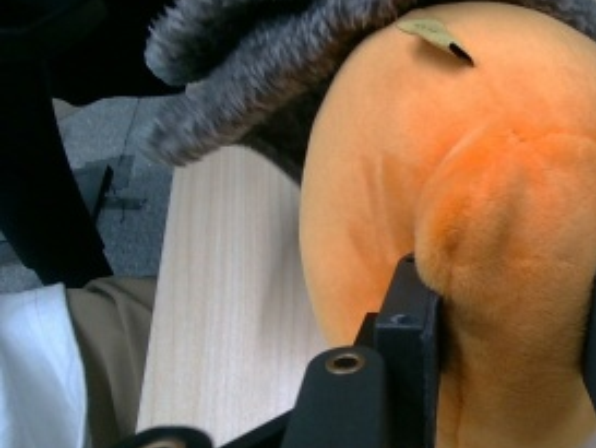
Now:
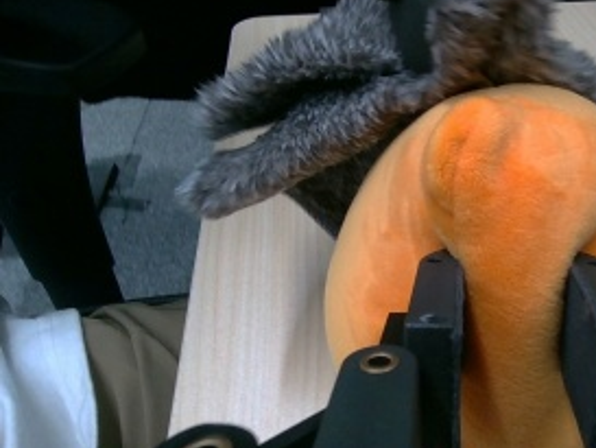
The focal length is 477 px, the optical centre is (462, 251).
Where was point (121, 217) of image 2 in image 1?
[118, 217]
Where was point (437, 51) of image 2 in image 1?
moved
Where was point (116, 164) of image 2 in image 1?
[110, 166]
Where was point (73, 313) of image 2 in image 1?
[58, 286]
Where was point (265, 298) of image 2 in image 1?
[238, 241]
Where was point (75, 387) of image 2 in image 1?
[62, 351]
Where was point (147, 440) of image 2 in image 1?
[138, 399]
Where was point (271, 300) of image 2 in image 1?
[245, 242]
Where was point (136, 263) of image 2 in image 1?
[137, 261]
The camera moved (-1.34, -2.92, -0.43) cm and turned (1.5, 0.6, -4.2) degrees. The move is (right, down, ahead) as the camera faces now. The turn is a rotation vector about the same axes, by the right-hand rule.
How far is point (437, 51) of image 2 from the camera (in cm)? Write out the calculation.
In image 1: it moved, so can't triangulate
Depth by eye ≈ 11.5 cm
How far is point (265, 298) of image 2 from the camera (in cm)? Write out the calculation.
In image 1: (238, 241)
Lens distortion: small
Corrected for the turn = (238, 241) rotated by (-1.5, -0.6, 4.2) degrees = (233, 237)
Shift in y = 237 - 298 = -61 px
Pixels from centre = 237 - 251 = -14 px
Depth = (focal length · move down - pixels from centre · move ahead) / shift = (477 · (-2.92) - (-14) · (-0.43)) / (-61) = (-1392.84 - 6.02) / (-61) = -1398.86 / (-61) = 22.9 cm
